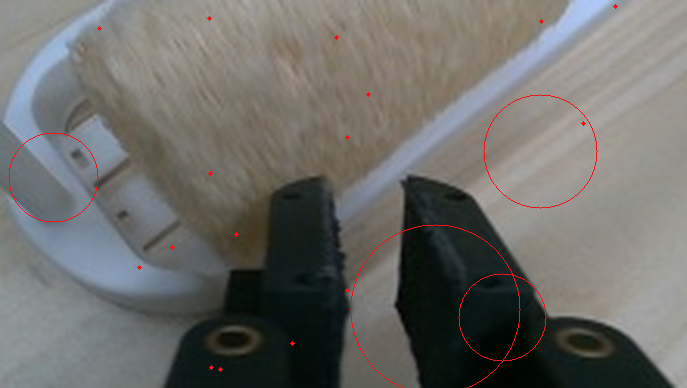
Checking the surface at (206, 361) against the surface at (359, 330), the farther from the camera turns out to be the surface at (359, 330).
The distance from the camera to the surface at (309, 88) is 10.9cm.
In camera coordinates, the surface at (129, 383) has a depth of 12.6cm.
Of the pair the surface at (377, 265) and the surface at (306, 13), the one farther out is the surface at (377, 265).
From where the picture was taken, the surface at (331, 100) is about 11.1cm away.
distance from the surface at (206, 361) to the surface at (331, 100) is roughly 5.6cm
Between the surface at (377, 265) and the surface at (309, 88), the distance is 4.3cm.
